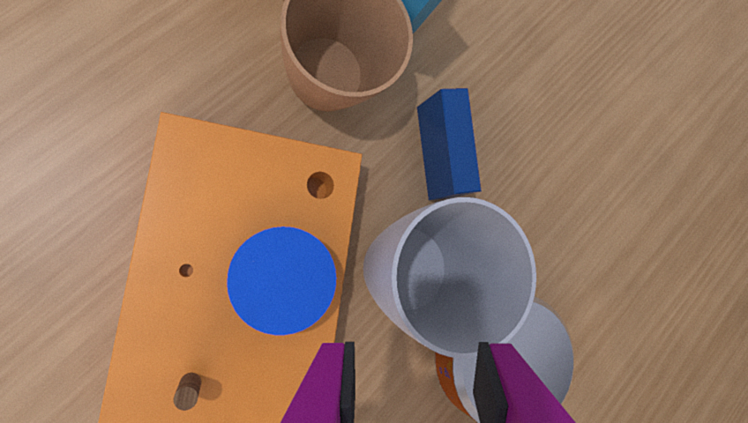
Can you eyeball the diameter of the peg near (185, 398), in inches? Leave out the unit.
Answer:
0.4
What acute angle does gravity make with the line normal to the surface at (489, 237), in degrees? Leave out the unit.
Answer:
85
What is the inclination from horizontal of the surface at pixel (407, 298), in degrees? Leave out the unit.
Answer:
0
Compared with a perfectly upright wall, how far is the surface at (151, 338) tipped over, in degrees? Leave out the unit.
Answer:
90
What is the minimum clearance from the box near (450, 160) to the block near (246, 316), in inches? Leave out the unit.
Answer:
2.0
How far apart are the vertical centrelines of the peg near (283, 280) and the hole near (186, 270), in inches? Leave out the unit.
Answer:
1.9
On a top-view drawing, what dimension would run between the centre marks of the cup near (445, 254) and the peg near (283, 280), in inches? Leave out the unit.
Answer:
3.2
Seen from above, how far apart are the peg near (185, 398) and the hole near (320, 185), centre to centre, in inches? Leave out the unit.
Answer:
4.8
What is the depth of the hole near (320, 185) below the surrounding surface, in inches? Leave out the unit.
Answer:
0.9
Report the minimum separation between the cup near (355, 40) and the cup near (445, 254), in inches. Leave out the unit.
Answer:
2.5
